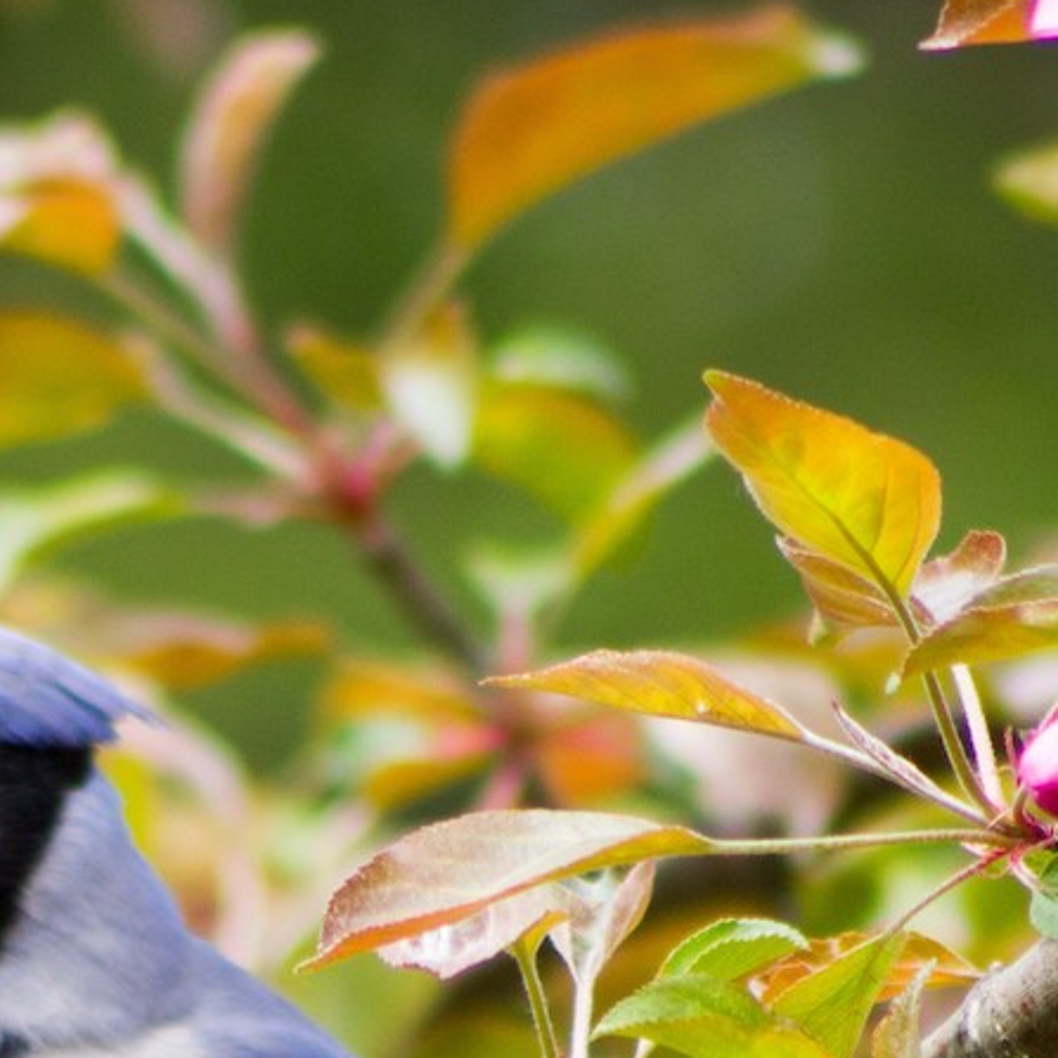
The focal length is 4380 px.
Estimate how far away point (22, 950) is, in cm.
47.4
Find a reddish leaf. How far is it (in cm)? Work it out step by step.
Location: (616, 107)
Edge pixels: (446, 176), (829, 34)
Apparent size = √((829 − 446)² + (176 − 34)²) = 408 px
Physical size ≈ 4.4 cm
Depth = focal length × physical size ÷ apparent size = 4380 × 4.4 ÷ 408 = 47.2 cm
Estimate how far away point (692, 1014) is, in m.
0.316
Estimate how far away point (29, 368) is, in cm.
48.8
